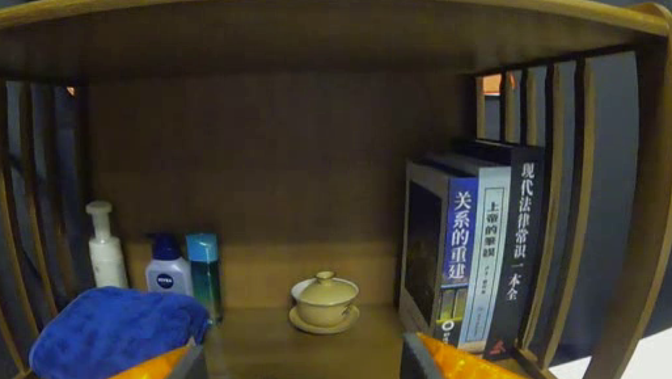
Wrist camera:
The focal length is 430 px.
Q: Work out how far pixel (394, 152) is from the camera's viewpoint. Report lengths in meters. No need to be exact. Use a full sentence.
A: The depth of pixel (394, 152) is 0.62 meters.
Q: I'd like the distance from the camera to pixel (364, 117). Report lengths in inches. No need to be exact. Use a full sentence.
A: The z-distance from the camera to pixel (364, 117) is 24 inches.
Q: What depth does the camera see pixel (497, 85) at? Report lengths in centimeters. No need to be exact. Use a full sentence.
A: Looking through the camera, pixel (497, 85) is about 58 centimeters away.
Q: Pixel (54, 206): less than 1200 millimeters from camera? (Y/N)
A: Y
